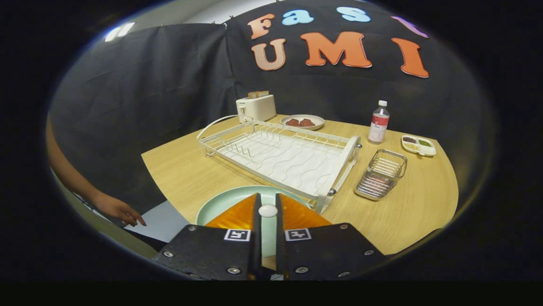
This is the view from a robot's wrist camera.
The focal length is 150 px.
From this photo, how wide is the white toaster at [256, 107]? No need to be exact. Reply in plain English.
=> About 21 centimeters across.
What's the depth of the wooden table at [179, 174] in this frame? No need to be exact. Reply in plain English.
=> Roughly 41 centimeters from the viewpoint.
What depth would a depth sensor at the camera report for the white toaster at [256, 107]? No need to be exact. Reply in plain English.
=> Roughly 70 centimeters from the viewpoint.
